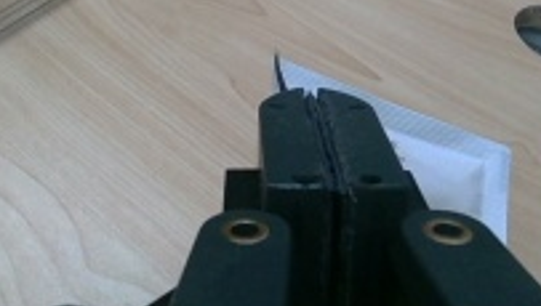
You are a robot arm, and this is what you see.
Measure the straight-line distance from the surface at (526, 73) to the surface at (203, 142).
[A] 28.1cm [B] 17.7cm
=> [B] 17.7cm
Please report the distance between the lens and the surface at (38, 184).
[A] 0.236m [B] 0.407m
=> [A] 0.236m
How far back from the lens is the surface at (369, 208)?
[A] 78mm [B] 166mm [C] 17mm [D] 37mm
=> [A] 78mm
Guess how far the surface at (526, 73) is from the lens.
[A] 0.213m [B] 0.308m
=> [B] 0.308m
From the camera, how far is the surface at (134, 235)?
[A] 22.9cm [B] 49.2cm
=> [A] 22.9cm
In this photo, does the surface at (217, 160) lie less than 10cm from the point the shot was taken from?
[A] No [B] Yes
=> [A] No
